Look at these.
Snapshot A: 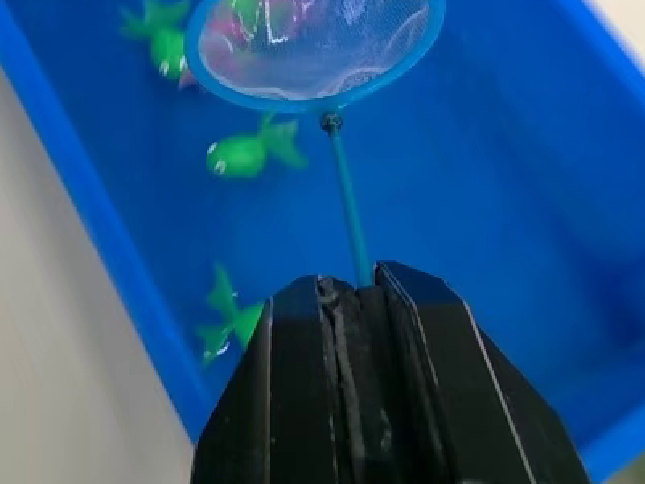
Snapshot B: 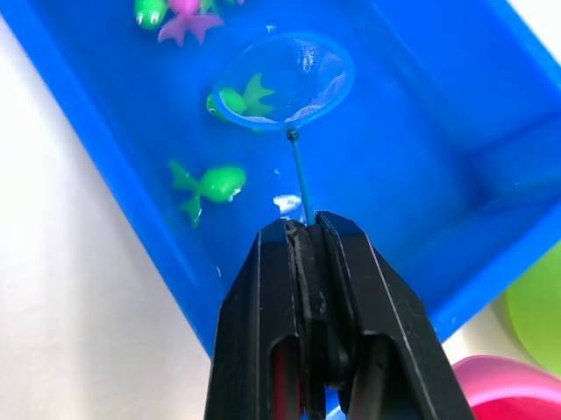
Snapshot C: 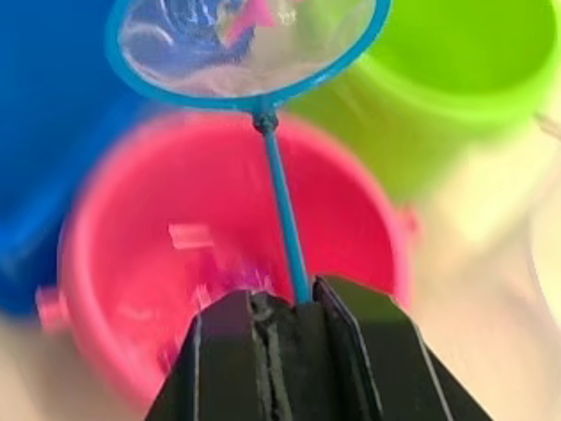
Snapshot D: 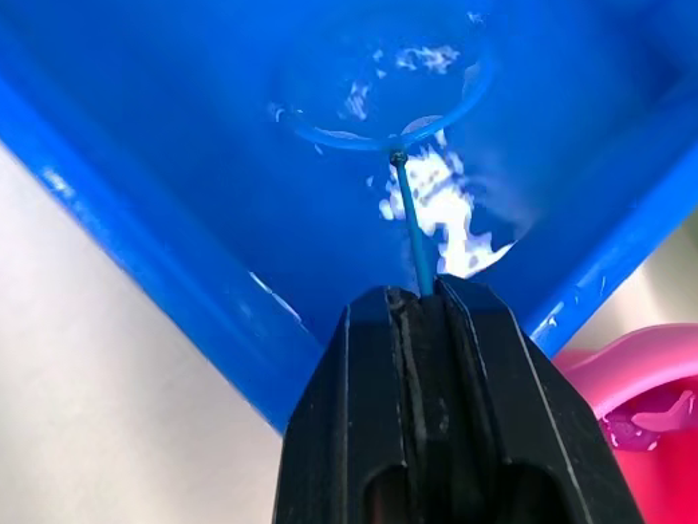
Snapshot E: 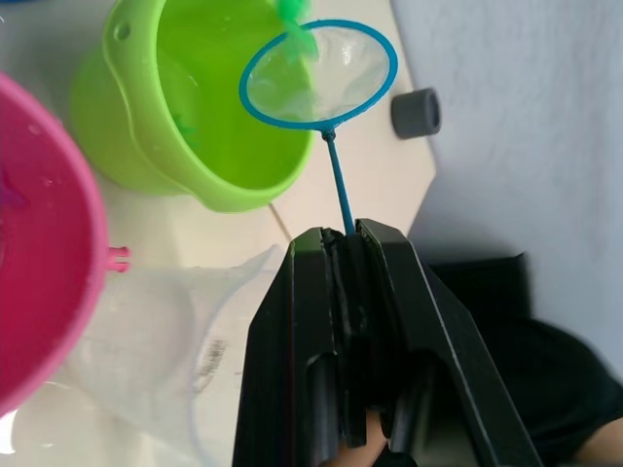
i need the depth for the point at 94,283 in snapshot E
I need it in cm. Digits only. 13.9
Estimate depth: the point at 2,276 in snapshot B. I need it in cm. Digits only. 17.9
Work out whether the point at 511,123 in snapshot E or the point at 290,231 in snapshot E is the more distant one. point at 511,123 in snapshot E
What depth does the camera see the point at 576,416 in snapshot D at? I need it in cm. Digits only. 5.9
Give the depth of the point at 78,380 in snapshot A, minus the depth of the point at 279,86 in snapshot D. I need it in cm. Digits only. 6.0
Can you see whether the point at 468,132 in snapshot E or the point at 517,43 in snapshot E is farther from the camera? point at 468,132 in snapshot E
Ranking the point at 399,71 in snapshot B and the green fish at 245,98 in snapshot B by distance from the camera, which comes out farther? point at 399,71 in snapshot B
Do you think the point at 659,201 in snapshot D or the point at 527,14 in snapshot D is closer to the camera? point at 659,201 in snapshot D
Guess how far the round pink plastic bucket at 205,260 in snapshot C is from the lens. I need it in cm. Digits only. 29.5
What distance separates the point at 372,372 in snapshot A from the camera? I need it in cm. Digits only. 6.9
